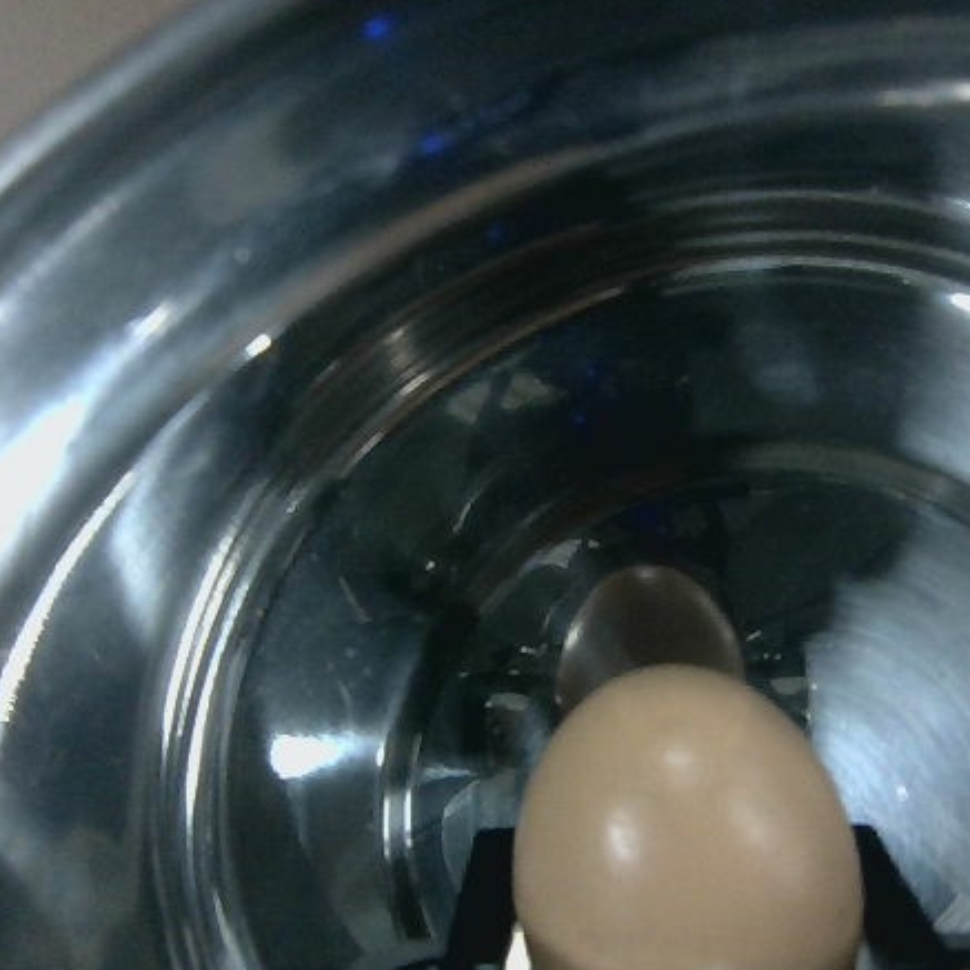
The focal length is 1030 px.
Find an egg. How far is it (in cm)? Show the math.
Pixel: (686, 877)
Endpoints: (516, 857), (857, 857)
Span in pixels = 857 - 516 = 341 px
True span ~ 4.4 cm
Depth = focal length * true span / span in pixels = 1030 * 4.4 / 341 = 13.3 cm
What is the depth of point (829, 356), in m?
0.239
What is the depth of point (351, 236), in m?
0.191
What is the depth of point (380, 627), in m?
0.247
